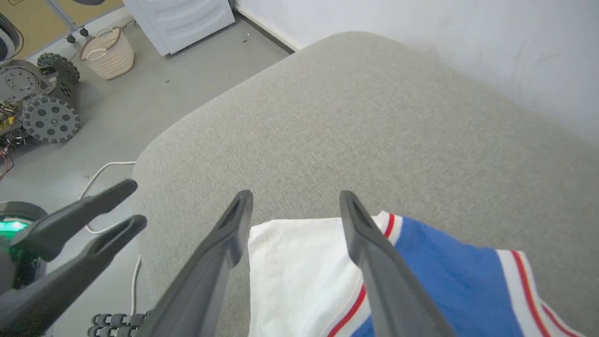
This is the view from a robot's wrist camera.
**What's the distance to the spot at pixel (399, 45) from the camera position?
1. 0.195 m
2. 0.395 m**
2.

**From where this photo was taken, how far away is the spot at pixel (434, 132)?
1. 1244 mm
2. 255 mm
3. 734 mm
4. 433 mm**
2.

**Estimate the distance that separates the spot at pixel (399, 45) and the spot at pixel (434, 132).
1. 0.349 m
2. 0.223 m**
2.

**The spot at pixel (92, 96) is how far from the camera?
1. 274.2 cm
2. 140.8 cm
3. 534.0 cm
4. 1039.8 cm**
2.

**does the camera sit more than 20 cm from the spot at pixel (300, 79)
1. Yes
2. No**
1.

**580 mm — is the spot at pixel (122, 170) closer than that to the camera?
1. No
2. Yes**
1.

